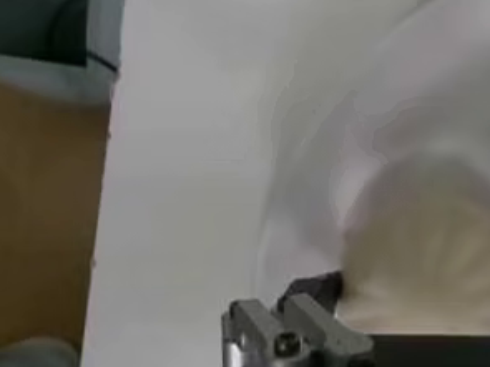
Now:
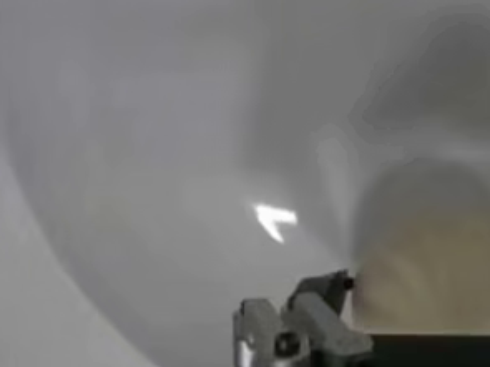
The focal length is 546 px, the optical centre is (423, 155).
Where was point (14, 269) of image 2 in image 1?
out of view
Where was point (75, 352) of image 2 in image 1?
out of view
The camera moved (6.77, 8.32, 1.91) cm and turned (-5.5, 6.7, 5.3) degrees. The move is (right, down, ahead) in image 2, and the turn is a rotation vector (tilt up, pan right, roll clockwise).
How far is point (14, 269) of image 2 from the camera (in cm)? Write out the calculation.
In image 1: out of view, so can't triangulate
Depth ≈ 23.3 cm
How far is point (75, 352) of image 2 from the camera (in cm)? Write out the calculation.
In image 1: out of view, so can't triangulate
Depth ≈ 23.9 cm
